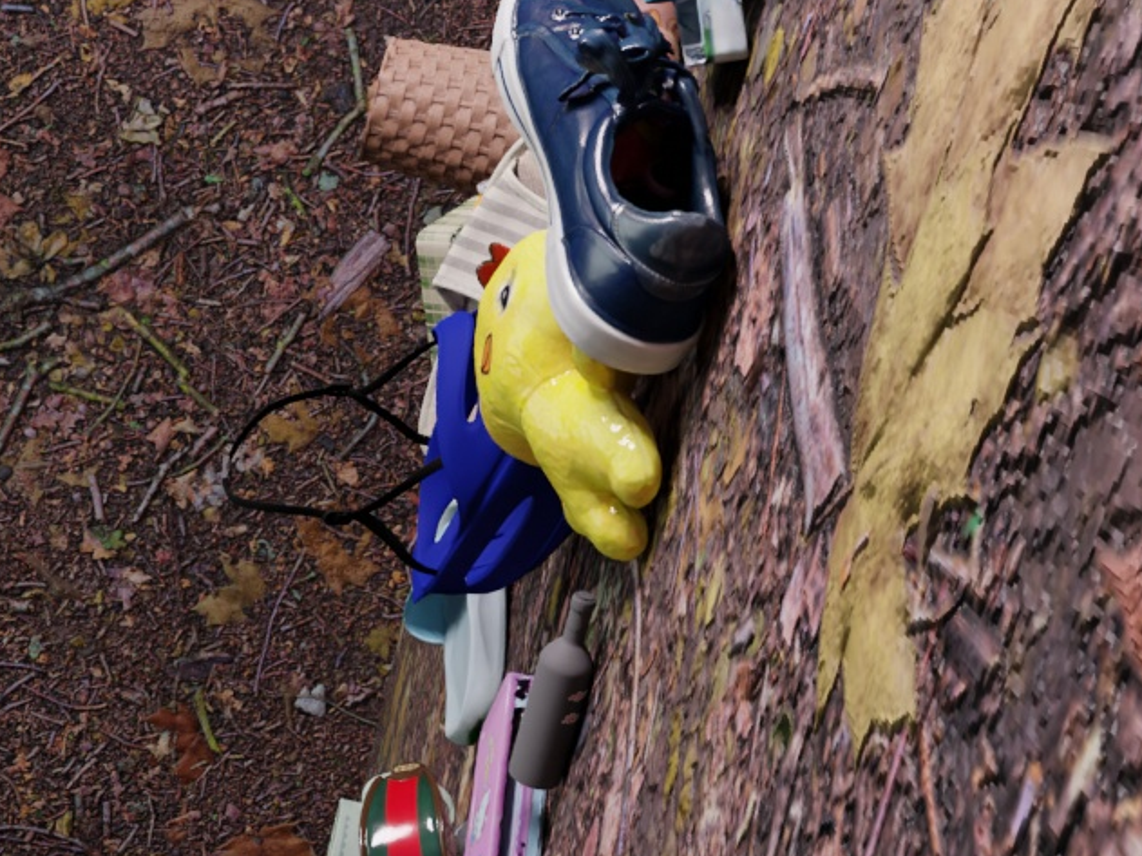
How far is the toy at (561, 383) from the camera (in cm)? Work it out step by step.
Edge pixels: (478, 271), (647, 546)
Real span across the view ≈ 16.9 cm
Span in pixels = √((647 − 478)² + (546 − 271)²) = 323 px
Focal length ≈ 1660 px
Depth = focal length × real span ÷ span in pixels = 1660 × 16.9 ÷ 323 = 86.9 cm
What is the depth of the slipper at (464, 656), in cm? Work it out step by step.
Edge pixels: (456, 593), (456, 745)
Real span across the view ≈ 12.6 cm
Span in pixels = 745 − 593 = 152 px
Depth = focal length × real span ÷ span in pixels = 1660 × 12.6 ÷ 152 = 137.6 cm
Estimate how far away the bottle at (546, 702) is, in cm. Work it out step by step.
Edge pixels: (582, 591), (534, 788)
Real span across the view ≈ 11.0 cm
Span in pixels = √((582 − 534)² + (788 − 591)²) = 203 px
Depth = focal length × real span ÷ span in pixels = 1660 × 11.0 ÷ 203 = 90.0 cm
